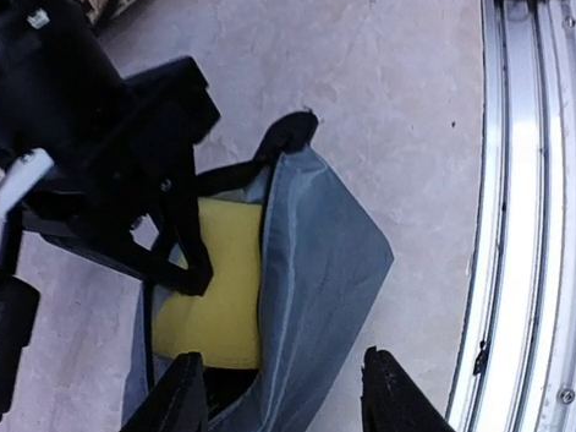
(1) I want to know how far the yellow sponge is from the camera.
1) 338 mm
2) 192 mm
3) 1048 mm
4) 595 mm
Solution: 2
(2) Is the gripper currently to the right of the yellow sponge, so that it must move left?
1) No
2) Yes
Solution: 2
